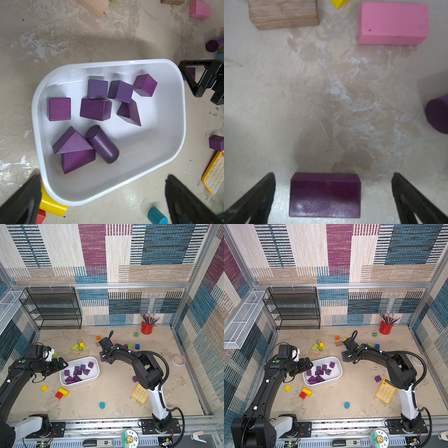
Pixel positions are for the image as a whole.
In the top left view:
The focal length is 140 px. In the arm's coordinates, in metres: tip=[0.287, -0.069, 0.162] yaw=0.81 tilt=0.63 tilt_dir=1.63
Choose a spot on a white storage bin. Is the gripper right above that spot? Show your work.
White storage bin: pixel (166, 135)
Where the gripper would land: (65, 134)
Gap right in the picture ~ 0.198 m
Gap up in the picture ~ -0.022 m
Picture right, in the arm's axes = (cos(yaw), sin(yaw)) = (cos(0.81), sin(0.81)) = (0.689, 0.724)
Picture up, in the arm's axes = (-sin(yaw), cos(yaw)) = (-0.724, 0.689)
Move = gap right * picture right + gap up * picture up = 0.198 * (0.689, 0.724) + (-0.022) * (-0.724, 0.689) = (0.152, 0.128) m
New position = tip + move = (0.287, -0.069) + (0.152, 0.128) = (0.439, 0.059) m
Distance to move = sqrt(0.152**2 + 0.128**2) = 0.199 m
Lined up (within 0.02 m)? 0.199 >= 0.02, so no
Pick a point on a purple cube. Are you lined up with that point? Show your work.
Purple cube: pixel (217, 143)
Where the gripper would land: (65, 134)
Gap right in the picture ~ 0.413 m
Gap up in the picture ~ -0.070 m
Picture right, in the arm's axes = (cos(yaw), sin(yaw)) = (cos(0.81), sin(0.81)) = (0.689, 0.724)
Picture up, in the arm's axes = (-sin(yaw), cos(yaw)) = (-0.724, 0.689)
Move = gap right * picture right + gap up * picture up = 0.413 * (0.689, 0.724) + (-0.070) * (-0.724, 0.689) = (0.335, 0.251) m
New position = tip + move = (0.287, -0.069) + (0.335, 0.251) = (0.622, 0.182) m
Distance to move = sqrt(0.335**2 + 0.251**2) = 0.419 m
Lined up (within 0.02 m)? 0.419 >= 0.02, so no
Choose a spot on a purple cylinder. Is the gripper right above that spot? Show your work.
Purple cylinder: pixel (217, 42)
Where the gripper would land: (65, 134)
Gap right in the picture ~ 0.371 m
Gap up in the picture ~ 0.178 m
Picture right, in the arm's axes = (cos(yaw), sin(yaw)) = (cos(0.81), sin(0.81)) = (0.689, 0.724)
Picture up, in the arm's axes = (-sin(yaw), cos(yaw)) = (-0.724, 0.689)
Move = gap right * picture right + gap up * picture up = 0.371 * (0.689, 0.724) + 0.178 * (-0.724, 0.689) = (0.127, 0.391) m
New position = tip + move = (0.287, -0.069) + (0.127, 0.391) = (0.414, 0.322) m
Distance to move = sqrt(0.127**2 + 0.391**2) = 0.411 m
Lined up (within 0.02 m)? 0.411 >= 0.02, so no
